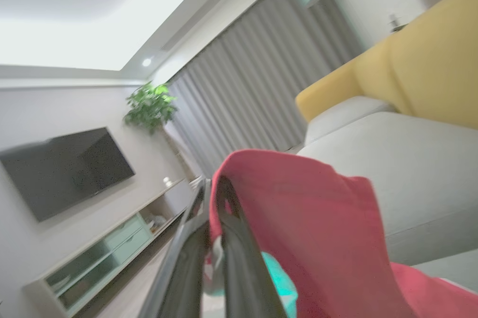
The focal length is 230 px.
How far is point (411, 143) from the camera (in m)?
0.654
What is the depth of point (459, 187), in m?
0.411
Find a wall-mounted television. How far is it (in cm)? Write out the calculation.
Location: (61, 168)
Edge pixels: (16, 188), (113, 139)
Size in pixels = sqrt((113 - 16)^2 + (188 - 139)^2) = 109 px
Physical size: about 115.4 cm
Distance = focal length * physical size / size in pixels = 230 * 115.4 / 109 = 243.5 cm
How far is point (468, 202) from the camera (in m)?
0.386
